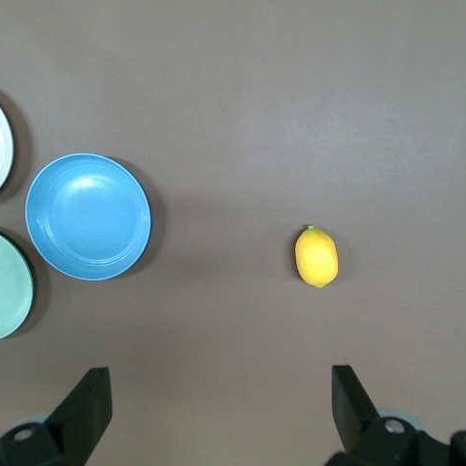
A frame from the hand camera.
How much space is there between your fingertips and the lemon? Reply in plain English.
39.2 cm.
